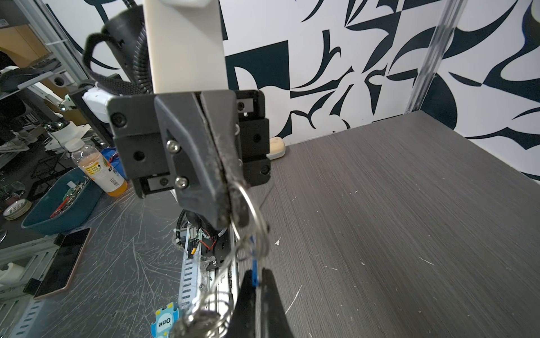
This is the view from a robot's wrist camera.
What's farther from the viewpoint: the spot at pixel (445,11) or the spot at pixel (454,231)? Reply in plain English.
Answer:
Between the spot at pixel (454,231) and the spot at pixel (445,11), the one that lies farther from the camera is the spot at pixel (445,11).
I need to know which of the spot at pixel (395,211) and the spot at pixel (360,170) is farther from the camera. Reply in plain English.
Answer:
Comparing the spot at pixel (395,211) with the spot at pixel (360,170), the object at greater depth is the spot at pixel (360,170).
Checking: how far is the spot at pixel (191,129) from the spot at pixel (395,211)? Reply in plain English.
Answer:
From the spot at pixel (191,129) to the spot at pixel (395,211) it is 51.9 cm.
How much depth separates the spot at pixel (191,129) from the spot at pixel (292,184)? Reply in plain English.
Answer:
Along the depth axis, the spot at pixel (292,184) lies beyond the spot at pixel (191,129) by 46.7 cm.
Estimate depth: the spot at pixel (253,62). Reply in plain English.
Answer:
The spot at pixel (253,62) is at a depth of 55.5 cm.
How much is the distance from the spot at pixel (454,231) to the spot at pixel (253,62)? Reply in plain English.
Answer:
Straight-line distance, the spot at pixel (454,231) to the spot at pixel (253,62): 61.8 cm.
